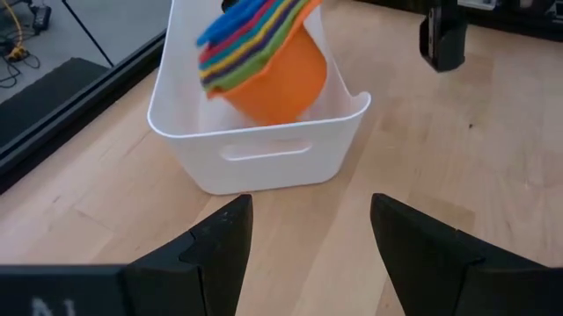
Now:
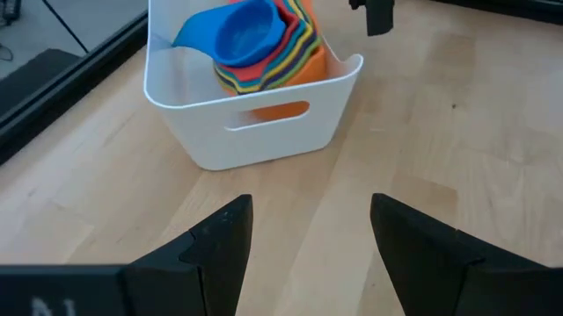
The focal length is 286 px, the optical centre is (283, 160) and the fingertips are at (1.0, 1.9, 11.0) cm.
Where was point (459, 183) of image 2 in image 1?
[477, 205]
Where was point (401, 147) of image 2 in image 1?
[416, 166]
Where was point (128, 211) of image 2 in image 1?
[145, 222]
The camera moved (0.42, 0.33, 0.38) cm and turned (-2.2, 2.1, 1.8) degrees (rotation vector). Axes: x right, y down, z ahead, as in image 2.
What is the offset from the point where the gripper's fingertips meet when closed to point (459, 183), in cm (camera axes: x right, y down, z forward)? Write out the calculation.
In image 1: (477, 205)
Lens distortion: small
With the camera's turn undone = (477, 205) rotated by (2.2, -2.1, -1.8) degrees = (462, 187)
Shift in y = 187 - 183 = 4 px, too small to triangulate
Depth by eye ≈ 21.8 cm
Right of the camera = (x - centre x) * depth / focal length = (459 - 283) * 21.8 / 286 = 13.4 cm
Down from the camera = (y - centre y) * depth / focal length = (183 - 160) * 21.8 / 286 = 1.8 cm
From the fingertips = (right, down, depth) - fingertips = (13.4, 1.8, 21.8) - (1.0, 1.9, 11.0) = (12.4, -0.1, 10.8) cm
If I closed now, would that point be between the fingertips? no
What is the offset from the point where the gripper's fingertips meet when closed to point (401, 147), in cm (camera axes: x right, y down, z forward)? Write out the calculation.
In image 1: (416, 166)
Lens distortion: small
With the camera's turn undone = (416, 166) rotated by (2.2, -2.1, -1.8) degrees = (403, 151)
Shift in y = 151 - 147 = 4 px, too small to triangulate
Depth by eye ≈ 23.9 cm
Right of the camera = (x - centre x) * depth / focal length = (401 - 283) * 23.9 / 286 = 9.9 cm
Down from the camera = (y - centre y) * depth / focal length = (147 - 160) * 23.9 / 286 = -1.1 cm
From the fingertips = (right, down, depth) - fingertips = (9.9, -1.1, 23.9) - (1.0, 1.9, 11.0) = (8.9, -3.0, 12.9) cm
If I closed now, would that point be between the fingertips? no
